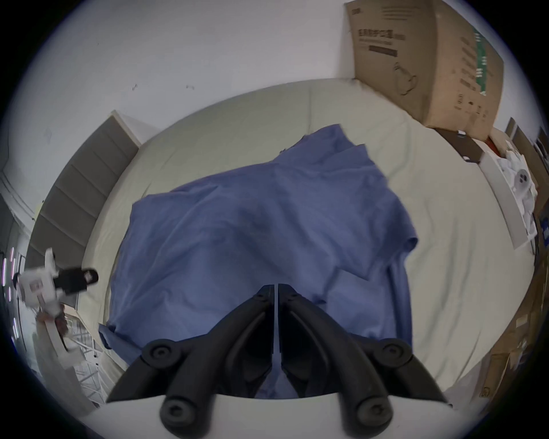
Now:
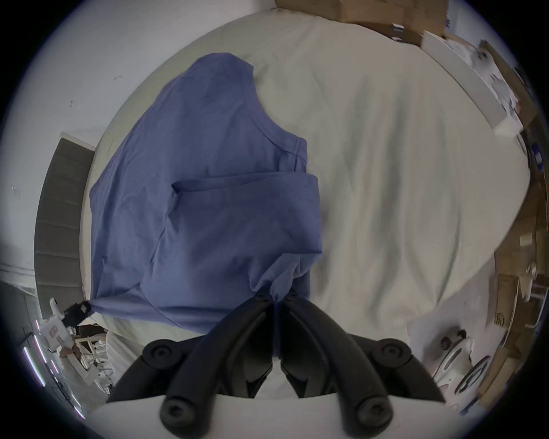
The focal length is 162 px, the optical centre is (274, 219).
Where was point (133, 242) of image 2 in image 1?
hidden
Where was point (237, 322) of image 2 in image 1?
on the gripper
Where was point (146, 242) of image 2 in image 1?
hidden
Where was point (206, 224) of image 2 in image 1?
hidden
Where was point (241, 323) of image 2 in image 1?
on the gripper
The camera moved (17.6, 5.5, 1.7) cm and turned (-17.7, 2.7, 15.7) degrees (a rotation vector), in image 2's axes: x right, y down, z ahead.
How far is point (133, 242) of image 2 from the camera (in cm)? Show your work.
In image 1: hidden, so can't triangulate
Depth ~ 19.0 cm
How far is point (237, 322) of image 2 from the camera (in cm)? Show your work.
In image 1: it moves with the camera, so can't triangulate
Depth ~ 6.6 cm
